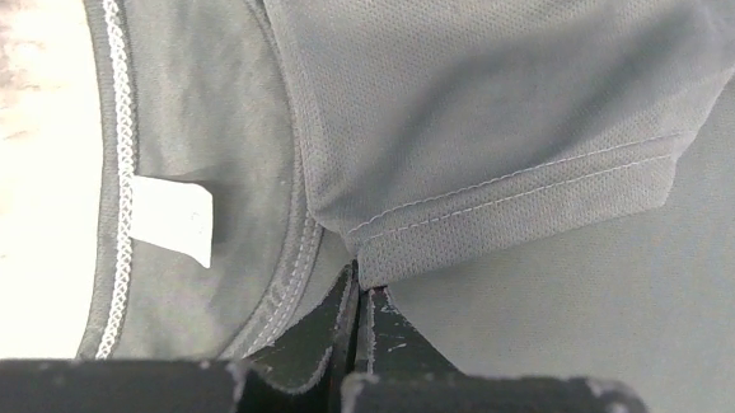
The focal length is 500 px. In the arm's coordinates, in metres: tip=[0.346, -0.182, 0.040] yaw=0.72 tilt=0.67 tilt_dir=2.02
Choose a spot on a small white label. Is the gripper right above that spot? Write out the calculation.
Small white label: pixel (173, 212)
Spot straight below the gripper: (353, 251)
Error right in the image ≈ -0.057 m
Error up in the image ≈ 0.017 m
Image right, in the arm's axes = (cos(yaw), sin(yaw)) = (cos(0.72), sin(0.72)) = (0.752, 0.659)
Image up, in the arm's axes = (-sin(yaw), cos(yaw)) = (-0.659, 0.752)
Move = error right × image right + error up × image up = -0.057 × (0.752, 0.659) + 0.017 × (-0.659, 0.752) = (-0.054, -0.025) m
Goal = tip + move = (0.346, -0.182) + (-0.054, -0.025) = (0.292, -0.207) m
Distance to move = √((-0.054)² + (-0.025)²) = 0.060 m
Lined up (within 0.02 m)? 0.060 ≥ 0.02, so no
